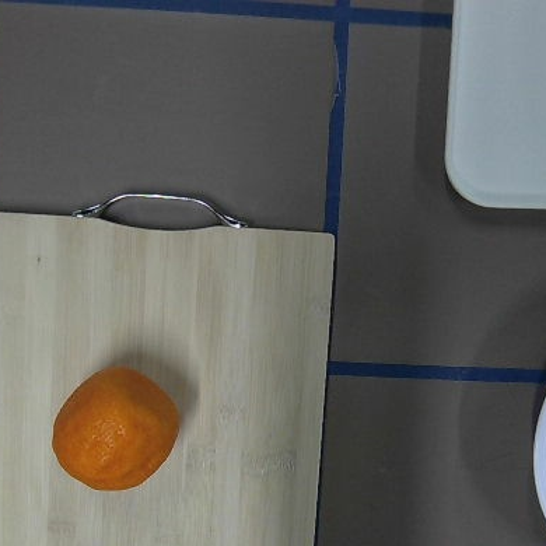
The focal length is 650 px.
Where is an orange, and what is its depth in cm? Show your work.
Pixel: (115, 427)
Endpoints: (71, 475), (159, 387)
Span in the image = √((159 - 71)² + (475 - 387)²) = 124 px
Actual span ≈ 7.6 cm
Depth = focal length × actual span / span in the image = 650 × 7.6 / 124 = 39.8 cm
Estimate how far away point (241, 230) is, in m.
0.45
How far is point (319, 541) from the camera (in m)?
0.48
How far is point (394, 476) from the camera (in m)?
0.48
